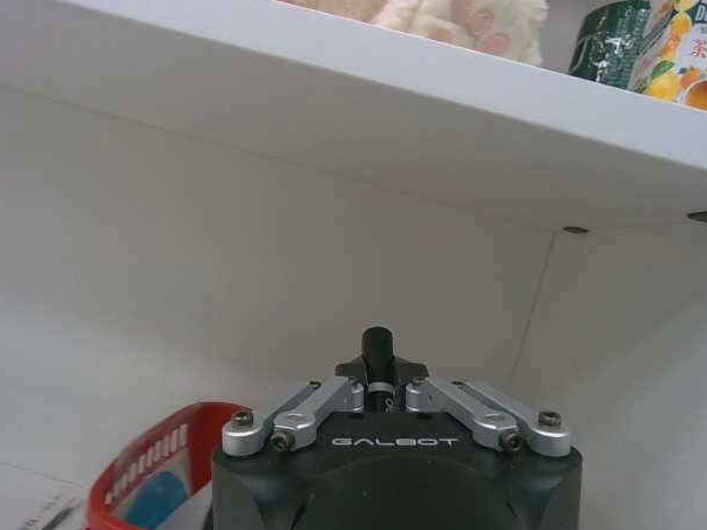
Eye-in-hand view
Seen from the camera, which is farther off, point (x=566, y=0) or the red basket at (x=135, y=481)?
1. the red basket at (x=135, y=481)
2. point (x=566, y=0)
2

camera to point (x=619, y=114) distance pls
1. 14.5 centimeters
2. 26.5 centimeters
1

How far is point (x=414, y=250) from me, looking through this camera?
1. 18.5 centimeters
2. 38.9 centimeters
2

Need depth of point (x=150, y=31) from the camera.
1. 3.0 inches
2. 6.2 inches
2

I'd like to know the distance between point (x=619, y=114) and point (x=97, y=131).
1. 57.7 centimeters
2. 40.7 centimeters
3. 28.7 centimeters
2

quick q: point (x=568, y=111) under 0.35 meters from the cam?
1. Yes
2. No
1

